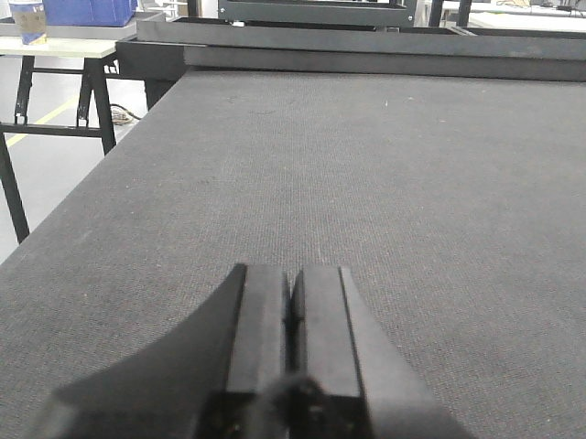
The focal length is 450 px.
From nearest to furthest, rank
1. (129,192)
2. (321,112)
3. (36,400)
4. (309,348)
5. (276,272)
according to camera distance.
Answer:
(309,348), (276,272), (36,400), (129,192), (321,112)

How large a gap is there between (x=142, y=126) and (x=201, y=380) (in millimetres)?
603

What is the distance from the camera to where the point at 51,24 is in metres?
1.500

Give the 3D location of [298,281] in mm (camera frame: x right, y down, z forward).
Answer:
(4, 20, 107)

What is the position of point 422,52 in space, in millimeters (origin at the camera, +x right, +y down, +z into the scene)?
(287, -301, 929)

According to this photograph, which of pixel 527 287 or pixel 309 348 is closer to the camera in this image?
pixel 309 348

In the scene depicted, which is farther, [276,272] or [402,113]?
[402,113]

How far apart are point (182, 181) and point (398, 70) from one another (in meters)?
0.642

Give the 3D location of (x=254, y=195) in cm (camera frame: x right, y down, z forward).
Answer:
(-2.8, -0.4, 44.5)

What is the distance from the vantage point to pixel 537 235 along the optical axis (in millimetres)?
391

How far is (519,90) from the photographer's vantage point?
2.823 ft

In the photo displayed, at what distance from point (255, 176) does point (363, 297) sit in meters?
0.214

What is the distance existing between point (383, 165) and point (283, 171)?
118mm

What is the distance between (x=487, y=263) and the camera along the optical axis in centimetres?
35.0

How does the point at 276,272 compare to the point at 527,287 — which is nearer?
the point at 276,272

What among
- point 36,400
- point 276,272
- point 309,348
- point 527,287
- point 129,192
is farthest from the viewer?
point 129,192

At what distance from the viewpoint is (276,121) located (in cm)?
65.4

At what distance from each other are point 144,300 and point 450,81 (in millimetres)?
802

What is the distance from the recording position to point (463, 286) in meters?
0.324

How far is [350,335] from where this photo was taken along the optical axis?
0.289 ft

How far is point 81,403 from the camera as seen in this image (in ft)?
0.193

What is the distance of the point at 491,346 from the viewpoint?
0.273 metres
